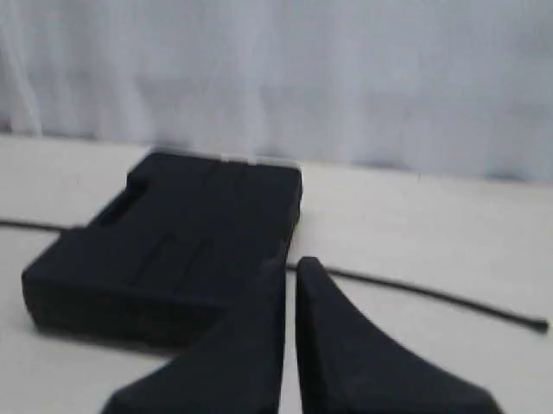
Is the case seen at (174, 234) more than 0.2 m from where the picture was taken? yes
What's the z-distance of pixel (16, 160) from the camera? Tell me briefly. Approximately 0.647 m.
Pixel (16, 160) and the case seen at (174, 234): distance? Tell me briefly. 0.393 m
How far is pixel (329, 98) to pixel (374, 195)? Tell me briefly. I'd say 0.160 m.
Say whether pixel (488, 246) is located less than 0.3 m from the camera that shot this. no
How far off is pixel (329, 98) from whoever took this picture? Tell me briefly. Looks like 0.641 m.
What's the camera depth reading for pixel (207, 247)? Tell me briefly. The depth is 0.385 m.
